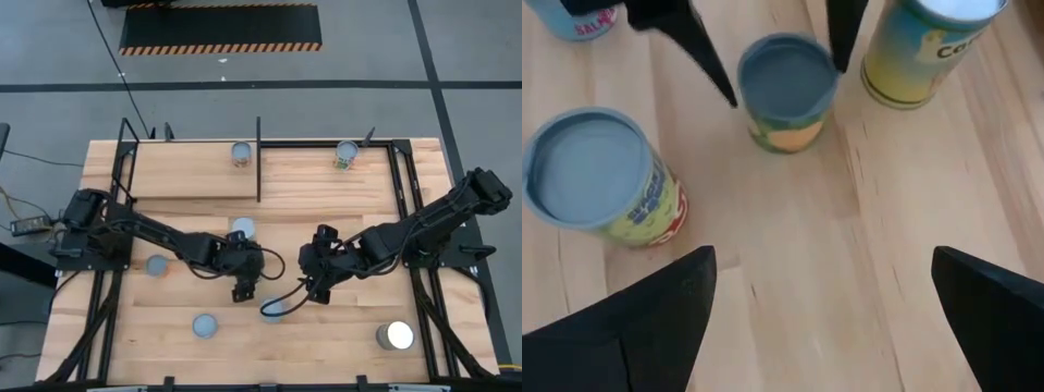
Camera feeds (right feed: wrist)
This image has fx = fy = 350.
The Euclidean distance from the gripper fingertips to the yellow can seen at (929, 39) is 17 cm.
